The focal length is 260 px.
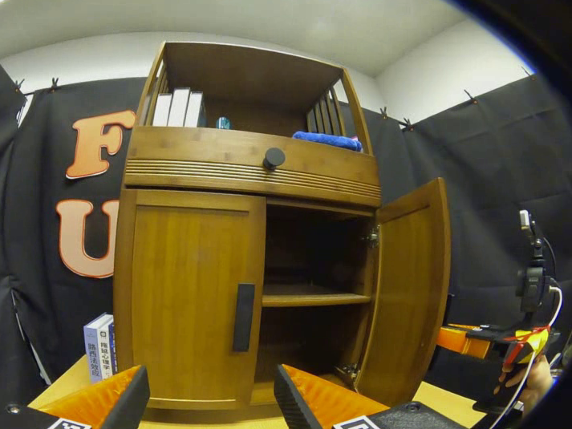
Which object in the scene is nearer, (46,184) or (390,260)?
(390,260)

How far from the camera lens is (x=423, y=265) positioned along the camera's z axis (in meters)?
0.438

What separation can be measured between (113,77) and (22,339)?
1.454 meters

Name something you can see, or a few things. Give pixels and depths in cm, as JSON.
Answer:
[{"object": "dark vertical handle", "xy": [243, 317], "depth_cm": 41.8}, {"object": "bare shelf", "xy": [314, 297], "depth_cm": 55.2}, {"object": "blue cloth", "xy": [327, 139], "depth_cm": 62.5}, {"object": "wooden shoe cabinet", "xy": [256, 164], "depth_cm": 51.5}]

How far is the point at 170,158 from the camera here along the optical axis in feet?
1.505

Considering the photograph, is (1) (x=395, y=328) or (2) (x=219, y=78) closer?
(1) (x=395, y=328)

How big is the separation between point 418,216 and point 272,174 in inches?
12.26

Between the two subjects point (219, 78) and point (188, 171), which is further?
point (219, 78)

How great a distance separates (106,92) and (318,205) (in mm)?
1086

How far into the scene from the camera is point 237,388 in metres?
0.426

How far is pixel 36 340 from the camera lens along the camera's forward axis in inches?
21.24

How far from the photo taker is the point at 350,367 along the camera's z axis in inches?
21.69

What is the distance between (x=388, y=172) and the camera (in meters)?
1.198

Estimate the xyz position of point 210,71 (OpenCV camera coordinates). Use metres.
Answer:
(-0.221, -0.597, 0.770)

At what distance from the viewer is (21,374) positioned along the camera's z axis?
372 millimetres

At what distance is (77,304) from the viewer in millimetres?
689

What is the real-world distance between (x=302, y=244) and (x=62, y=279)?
0.944 m

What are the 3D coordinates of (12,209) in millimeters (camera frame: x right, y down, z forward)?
(-1033, -73, 567)
